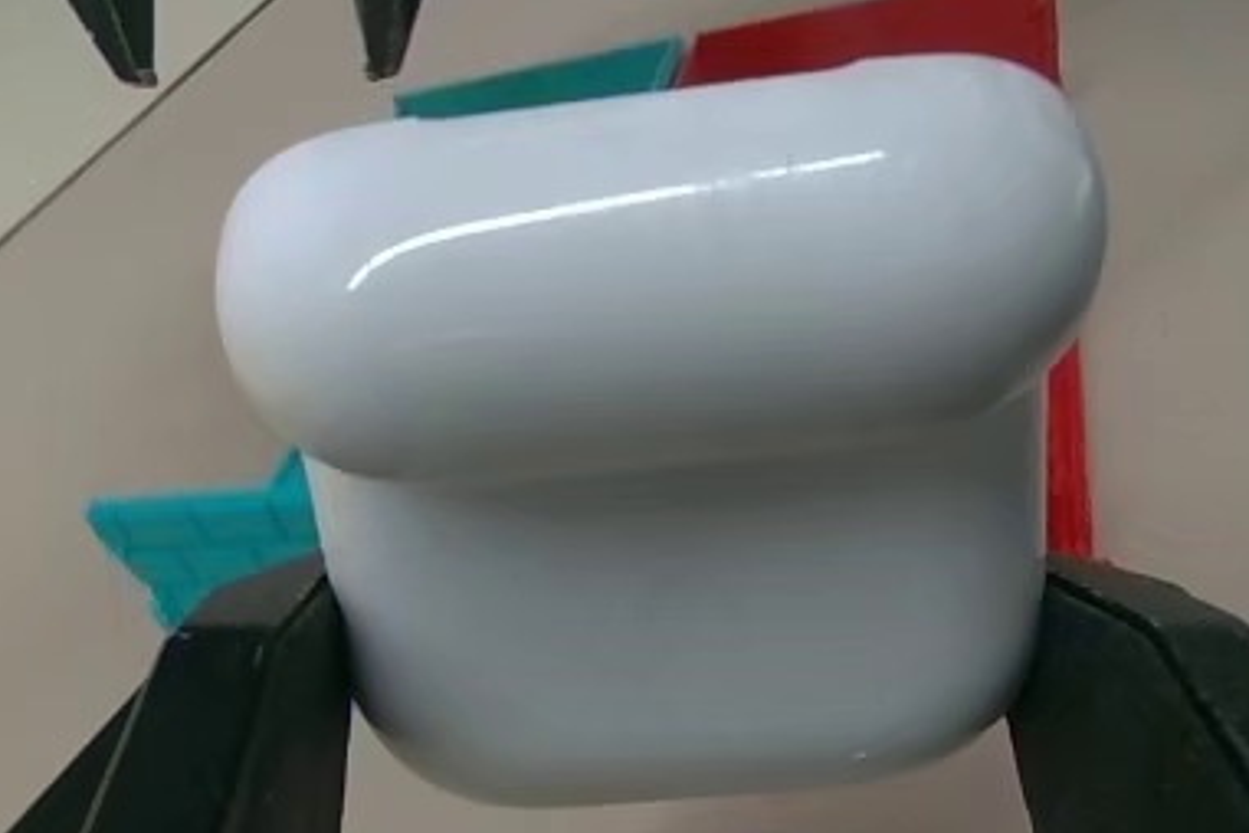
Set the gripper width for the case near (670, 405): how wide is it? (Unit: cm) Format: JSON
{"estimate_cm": 4.7}
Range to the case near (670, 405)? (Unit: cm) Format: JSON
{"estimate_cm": 7.2}
